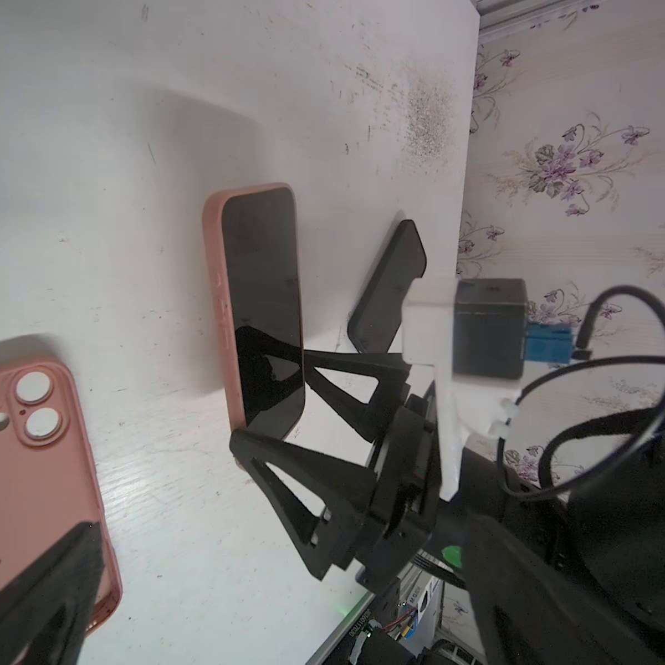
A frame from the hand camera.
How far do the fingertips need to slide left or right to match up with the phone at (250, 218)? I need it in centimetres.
1.9 to the left
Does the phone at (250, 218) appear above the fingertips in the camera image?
yes
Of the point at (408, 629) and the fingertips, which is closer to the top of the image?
the fingertips
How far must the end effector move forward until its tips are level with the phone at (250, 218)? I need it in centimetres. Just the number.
14.0
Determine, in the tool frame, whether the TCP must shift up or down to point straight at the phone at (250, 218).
up
